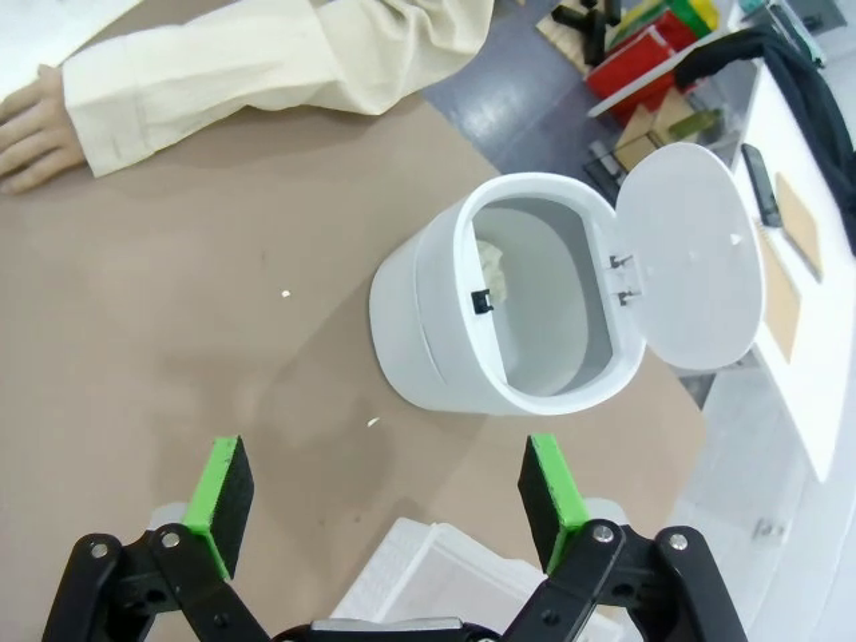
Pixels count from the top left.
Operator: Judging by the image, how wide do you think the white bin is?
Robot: 13.3 centimetres
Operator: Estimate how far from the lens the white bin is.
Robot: 36.8 centimetres
